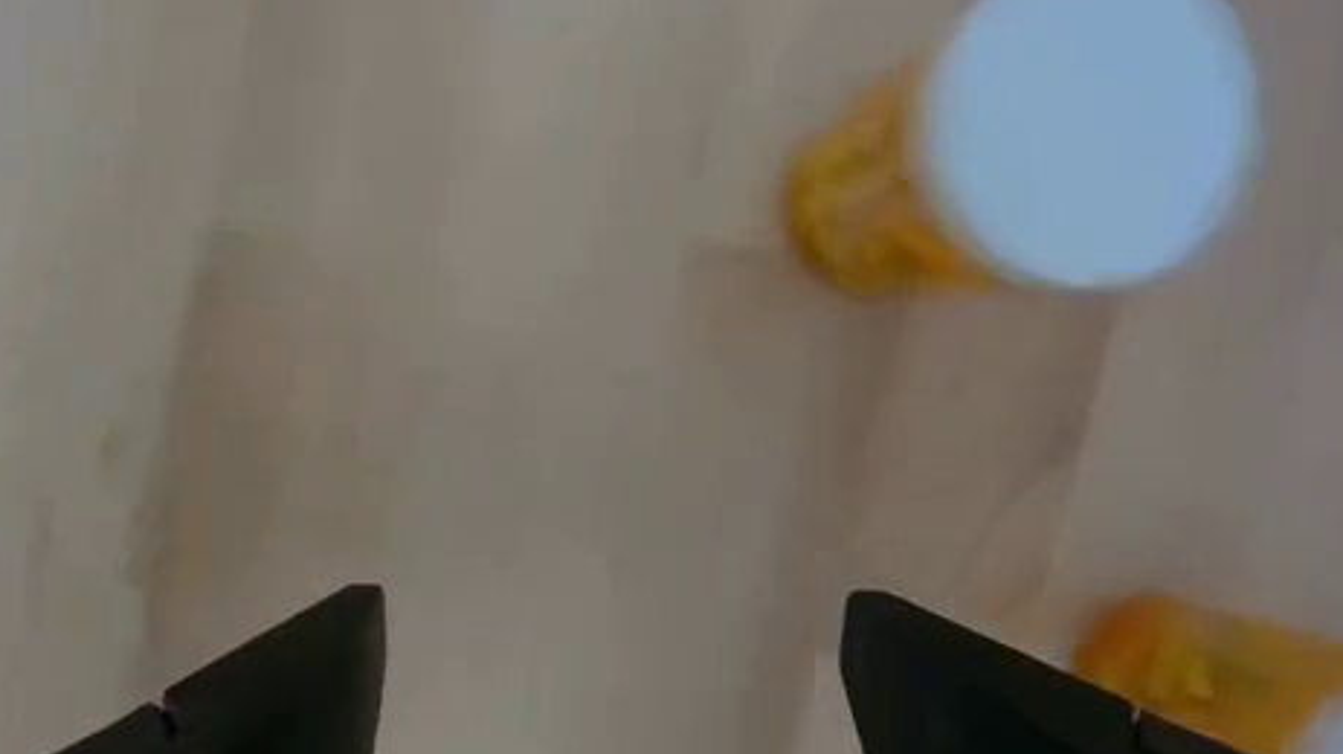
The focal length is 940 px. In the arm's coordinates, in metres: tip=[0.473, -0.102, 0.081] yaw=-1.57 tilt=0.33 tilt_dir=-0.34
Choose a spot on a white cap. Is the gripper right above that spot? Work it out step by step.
White cap: at (1089, 146)
Spot straight below the gripper: (551, 559)
Offset right in the image ~ 0.061 m
Offset up in the image ~ 0.061 m
Image right, in the arm's axes = (cos(yaw), sin(yaw)) = (cos(-1.57), sin(-1.57)) = (0.001, -1.000)
Image up, in the arm's axes = (-sin(yaw), cos(yaw)) = (1.000, 0.001)
Move = offset right * image right + offset up * image up = 0.061 * (0.001, -1.000) + 0.061 * (1.000, 0.001) = (0.061, -0.061) m
Target = tip + move = (0.473, -0.102) + (0.061, -0.061) = (0.534, -0.163) m
Length of the move = sqrt(0.061**2 + (-0.061)**2) = 0.086 m
Lined up (within 0.02 m)? 0.086 >= 0.02, so no
